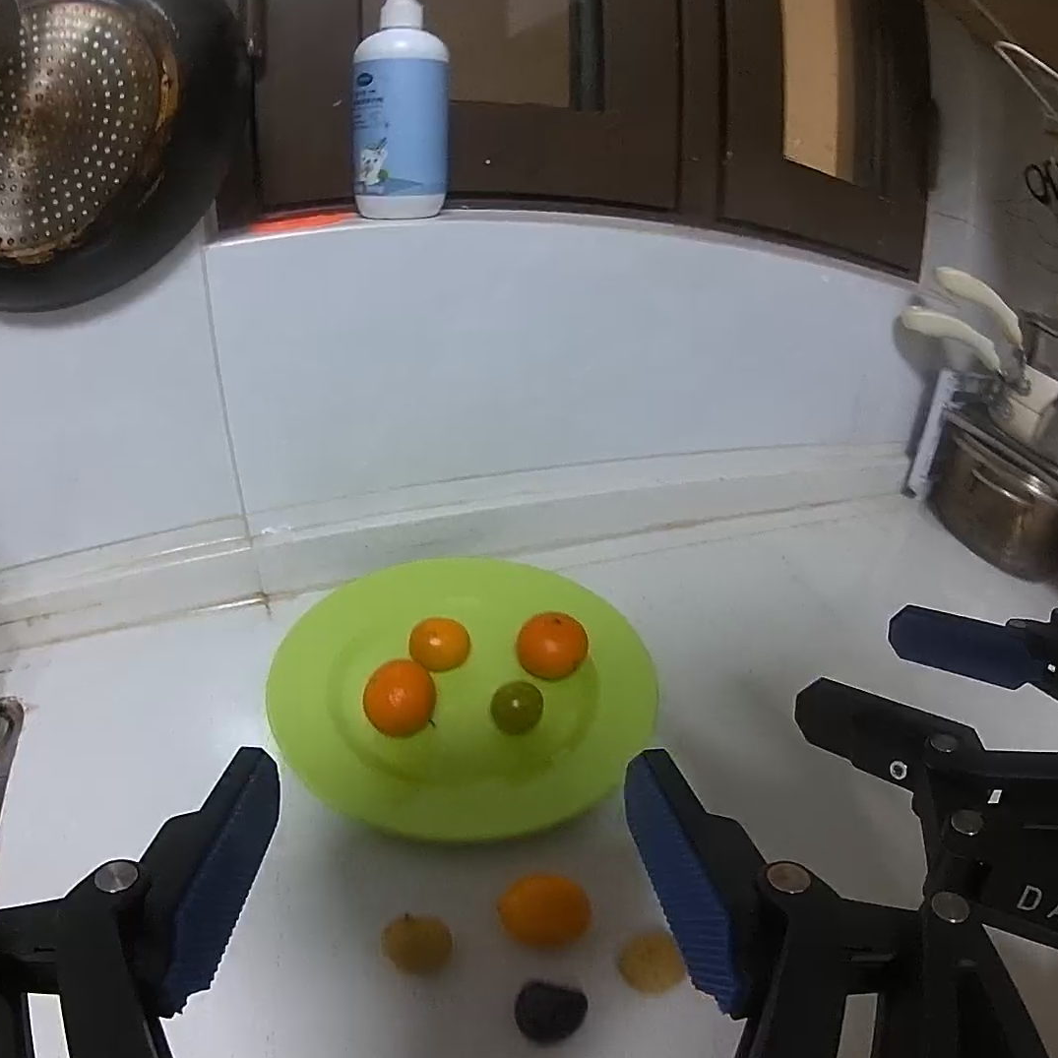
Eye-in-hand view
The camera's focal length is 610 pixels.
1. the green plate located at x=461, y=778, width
~0.212 metres
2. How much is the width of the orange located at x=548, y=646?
~0.041 metres
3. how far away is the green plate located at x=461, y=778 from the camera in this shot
~0.291 metres
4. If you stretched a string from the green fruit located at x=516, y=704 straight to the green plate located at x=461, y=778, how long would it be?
~0.047 metres
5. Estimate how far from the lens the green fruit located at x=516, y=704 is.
~0.304 metres
